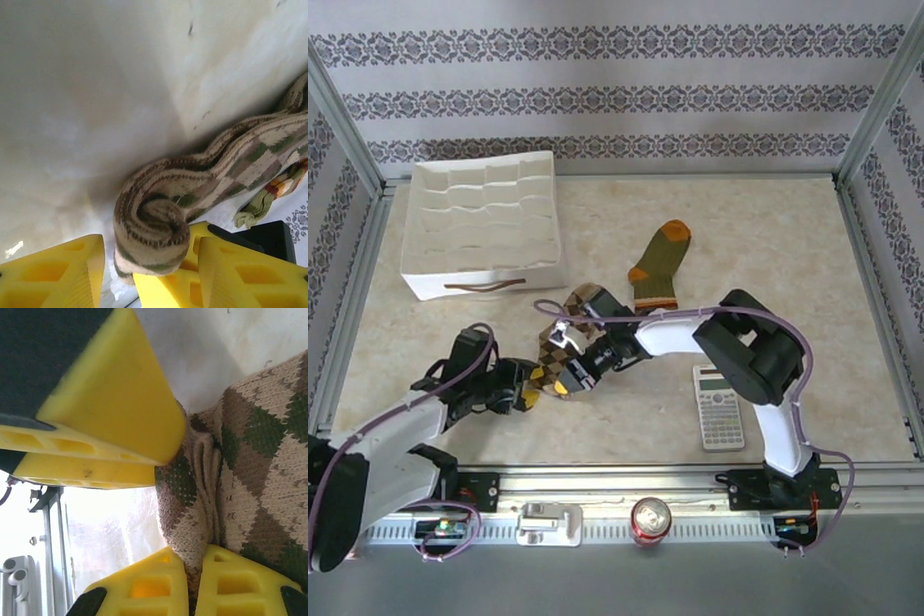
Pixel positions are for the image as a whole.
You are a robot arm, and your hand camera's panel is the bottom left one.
> Sideways and up-down adjustment to point the claw at the argyle sock @ x=288, y=468?
right by 2.9 centimetres, up by 4.0 centimetres
